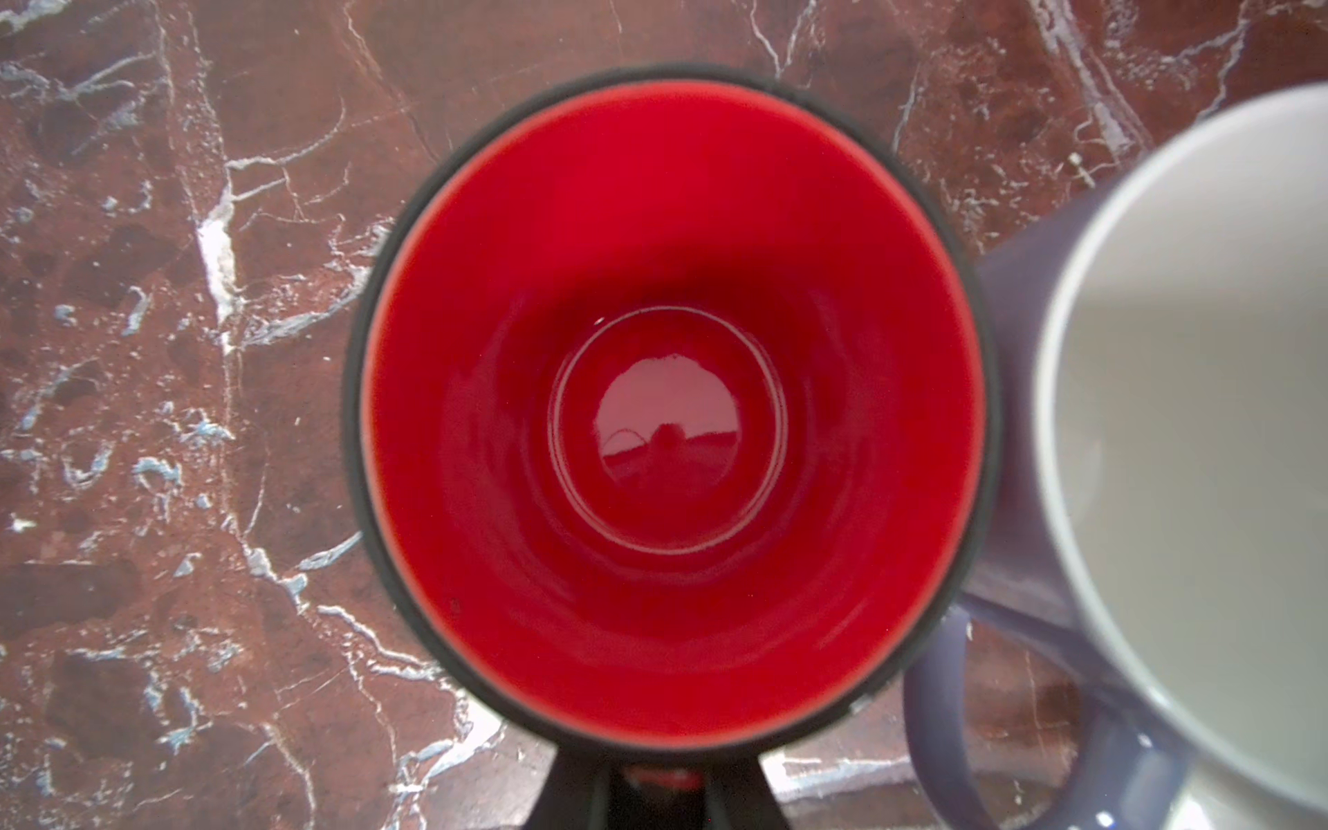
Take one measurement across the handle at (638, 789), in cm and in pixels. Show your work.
Physical size: about 3.1 cm
Opposite edges: (542, 789), (769, 789)
Size in pixels = 769 - 542 = 227 px
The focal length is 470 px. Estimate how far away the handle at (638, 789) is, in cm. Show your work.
Depth = focal length * physical size / size in pixels = 470 * 3.1 / 227 = 6.4 cm
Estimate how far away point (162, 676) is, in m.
0.149
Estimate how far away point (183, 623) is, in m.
0.151
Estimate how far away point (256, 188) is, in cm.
16.1
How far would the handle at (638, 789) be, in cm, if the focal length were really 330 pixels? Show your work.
Depth = focal length * physical size / size in pixels = 330 * 3.1 / 227 = 4.5 cm
